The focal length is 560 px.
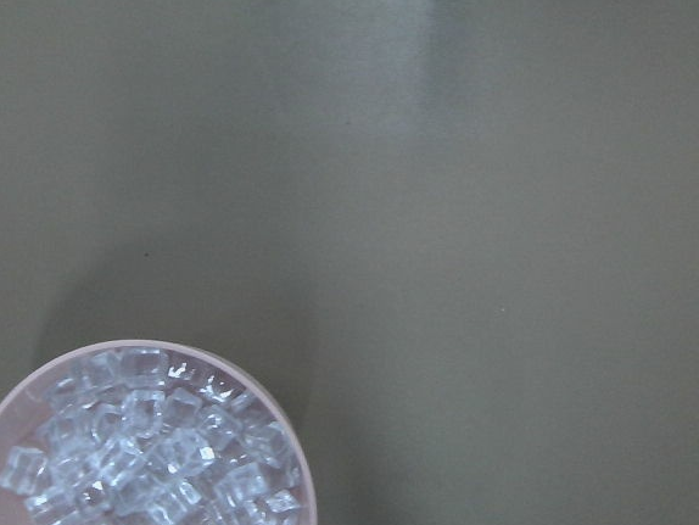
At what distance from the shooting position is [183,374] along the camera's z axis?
0.337m

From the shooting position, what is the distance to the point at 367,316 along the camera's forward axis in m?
0.404

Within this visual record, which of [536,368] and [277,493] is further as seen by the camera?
[536,368]

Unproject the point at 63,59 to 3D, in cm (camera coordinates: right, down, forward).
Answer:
(-20.5, -14.6, 40.5)

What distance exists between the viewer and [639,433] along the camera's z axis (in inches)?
15.85

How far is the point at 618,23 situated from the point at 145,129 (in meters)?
0.343

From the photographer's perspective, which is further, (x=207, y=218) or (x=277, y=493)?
(x=207, y=218)

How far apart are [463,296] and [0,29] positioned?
1.259ft

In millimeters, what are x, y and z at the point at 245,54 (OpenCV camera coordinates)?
(-74, -148, 402)

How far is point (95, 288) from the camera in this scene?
0.408m

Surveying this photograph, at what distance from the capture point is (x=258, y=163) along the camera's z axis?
1.325 ft

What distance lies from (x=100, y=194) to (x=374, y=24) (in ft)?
0.755

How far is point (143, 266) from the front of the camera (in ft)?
1.335

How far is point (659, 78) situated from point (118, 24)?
38.5cm

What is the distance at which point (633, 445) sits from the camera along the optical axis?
40.3cm

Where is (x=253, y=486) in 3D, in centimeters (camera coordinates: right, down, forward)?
(-5.9, 13.9, 34.8)

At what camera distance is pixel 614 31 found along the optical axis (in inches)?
15.65

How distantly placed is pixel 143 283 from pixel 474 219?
0.795ft

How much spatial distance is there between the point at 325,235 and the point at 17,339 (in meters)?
0.237

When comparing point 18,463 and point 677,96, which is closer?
point 18,463

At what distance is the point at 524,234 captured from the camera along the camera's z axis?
15.79 inches
